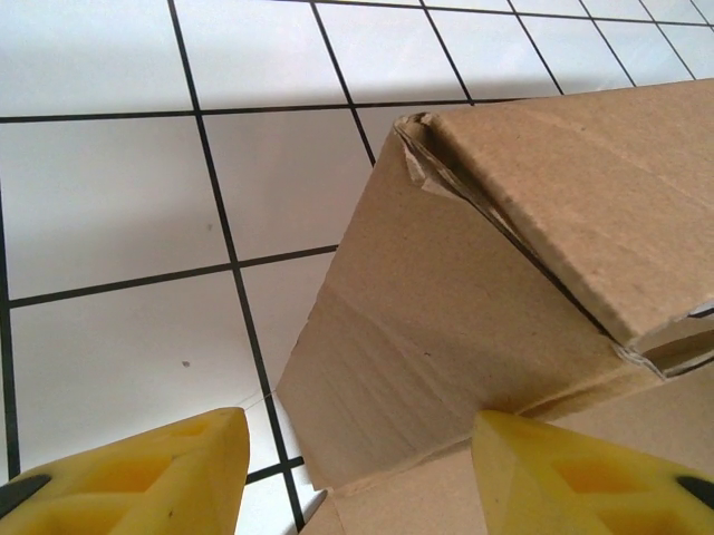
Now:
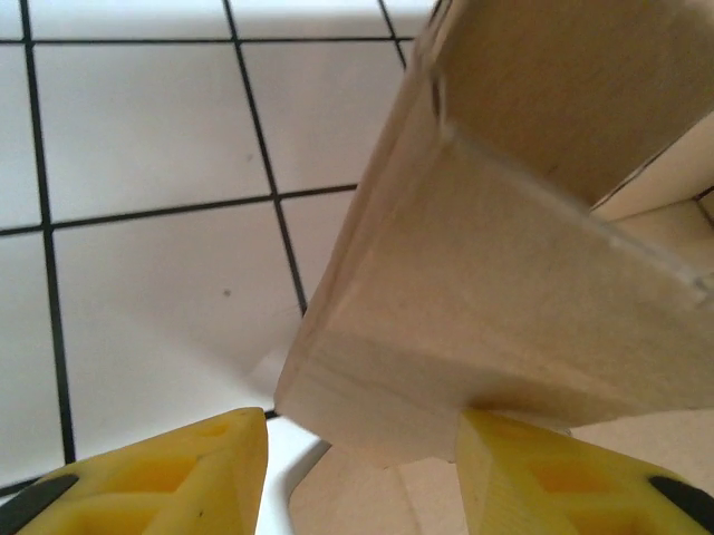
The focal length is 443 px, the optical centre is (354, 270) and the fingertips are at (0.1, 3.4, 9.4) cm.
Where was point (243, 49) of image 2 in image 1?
[204, 121]
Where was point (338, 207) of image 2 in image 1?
[299, 272]
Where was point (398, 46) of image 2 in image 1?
[355, 112]
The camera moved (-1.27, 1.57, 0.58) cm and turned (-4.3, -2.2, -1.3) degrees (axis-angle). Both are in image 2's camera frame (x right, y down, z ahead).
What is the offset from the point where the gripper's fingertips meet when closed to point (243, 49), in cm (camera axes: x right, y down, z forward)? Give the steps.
Match in image 1: (204, 121)
Lens distortion: small
Corrected for the turn = (204, 121) rotated by (4.3, 2.2, 1.3) degrees = (223, 82)
Disparity in y = 82 - 49 = 33 px
Pixels from centre = 82 - 270 = -188 px
Depth = (focal length * move down - pixels from centre * move ahead) / disparity = (443 * 1.57 - (-188) * 0.58) / 33 = (695.51 - (-109.04)) / 33 = 804.55 / 33 = 24.4 cm
Right of the camera: about -6.2 cm
Down from the camera: about -12.3 cm
From the fingertips = (right, down, depth) - fingertips = (-6.2, -12.3, 24.4) - (0.1, 3.4, 9.4) = (-6.3, -15.7, 15.0) cm
Is that point where the fingertips would close? no
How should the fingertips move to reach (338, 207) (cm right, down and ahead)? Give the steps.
Match in image 1: (299, 272)
Lens distortion: small
Corrected for the turn = (299, 272) rotated by (4.3, 2.2, 1.3) degrees = (316, 238)
Disparity in y = 238 - 207 = 31 px
Pixels from centre = 238 - 270 = -32 px
Depth = (focal length * move down - pixels from centre * move ahead) / disparity = (443 * 1.57 - (-32) * 0.58) / 31 = (695.51 - (-18.56)) / 31 = 714.07 / 31 = 23.0 cm
Right of the camera = (x - centre x) * depth / focal length = (338 - 354) * 23.0 / 443 = -0.8 cm
Down from the camera = (y - centre y) * depth / focal length = (207 - 270) * 23.0 / 443 = -3.3 cm
From the fingertips = (right, down, depth) - fingertips = (-0.8, -3.3, 23.0) - (0.1, 3.4, 9.4) = (-0.9, -6.7, 13.6) cm
Is that point where the fingertips would close? no
